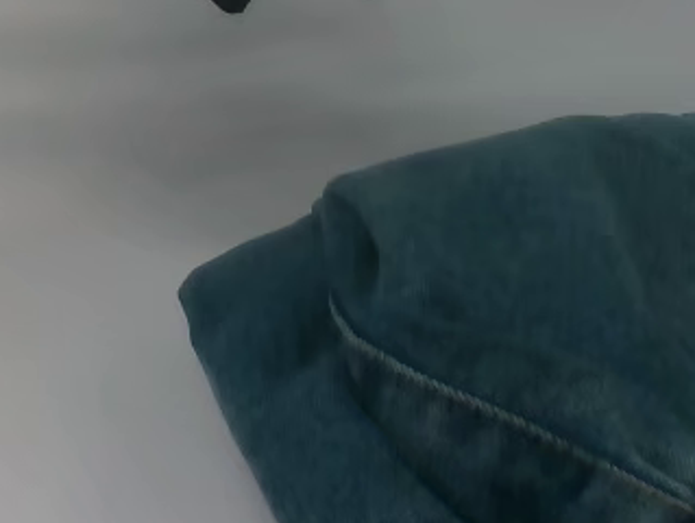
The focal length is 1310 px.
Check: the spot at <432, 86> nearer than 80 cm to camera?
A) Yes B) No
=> A
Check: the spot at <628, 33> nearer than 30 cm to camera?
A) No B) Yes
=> A
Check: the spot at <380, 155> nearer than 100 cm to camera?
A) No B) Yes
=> B
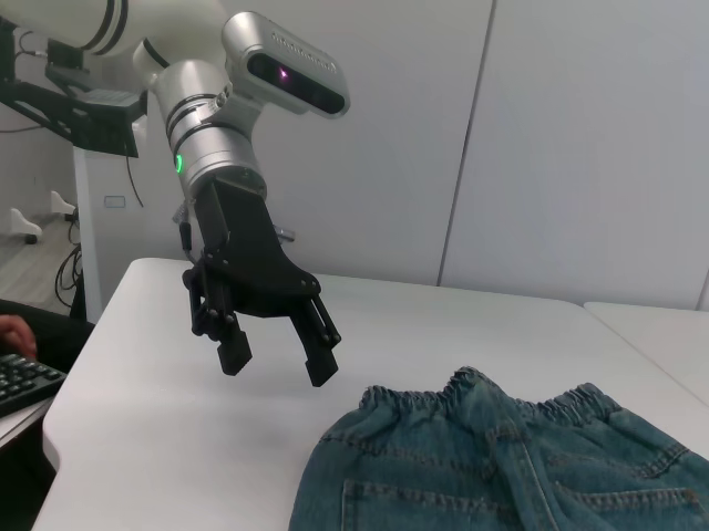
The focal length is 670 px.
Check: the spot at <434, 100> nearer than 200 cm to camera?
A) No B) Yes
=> B
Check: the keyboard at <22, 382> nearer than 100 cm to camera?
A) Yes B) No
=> A
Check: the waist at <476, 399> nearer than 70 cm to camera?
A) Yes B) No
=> A
